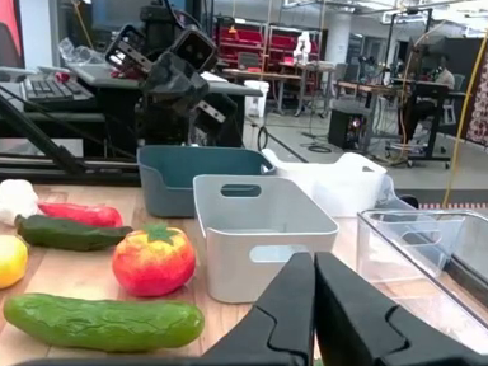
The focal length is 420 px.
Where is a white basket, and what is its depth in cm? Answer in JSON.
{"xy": [244, 239], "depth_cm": 38.8}
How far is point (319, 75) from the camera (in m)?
4.990
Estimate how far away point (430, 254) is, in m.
0.508
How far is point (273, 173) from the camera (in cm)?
65.8
